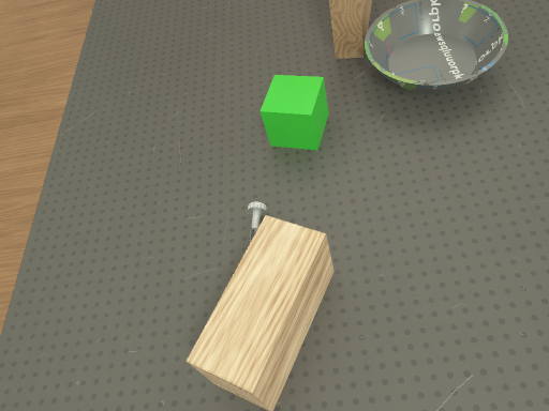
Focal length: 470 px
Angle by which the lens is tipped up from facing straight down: 36°
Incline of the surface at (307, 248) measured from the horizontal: 0°
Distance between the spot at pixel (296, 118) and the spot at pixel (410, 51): 13.7 centimeters
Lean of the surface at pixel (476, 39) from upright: 39°
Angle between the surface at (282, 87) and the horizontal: 0°
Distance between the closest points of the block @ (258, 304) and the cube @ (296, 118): 9.5 centimeters
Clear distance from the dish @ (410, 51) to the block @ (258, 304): 15.5 centimeters
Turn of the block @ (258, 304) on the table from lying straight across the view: 64°
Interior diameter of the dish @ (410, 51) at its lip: 10.3 centimeters
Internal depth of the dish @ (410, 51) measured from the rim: 2.4 centimeters
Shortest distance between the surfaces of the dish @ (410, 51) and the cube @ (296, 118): 4.4 centimeters
